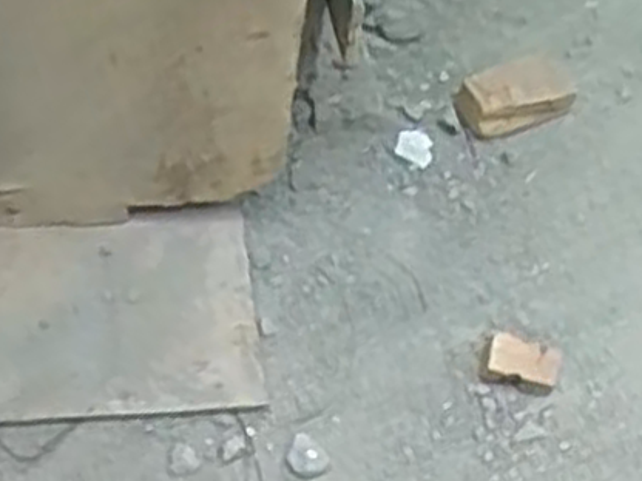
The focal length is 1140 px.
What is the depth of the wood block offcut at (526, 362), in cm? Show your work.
Edge pixels: (483, 352), (560, 372)
True size: about 5.7 cm
Size in the image = sqrt((560 - 483)^2 + (372 - 352)^2) = 80 px
Distance = focal length * true size / size in the image = 1140 * 5.7 / 80 = 81.2 cm
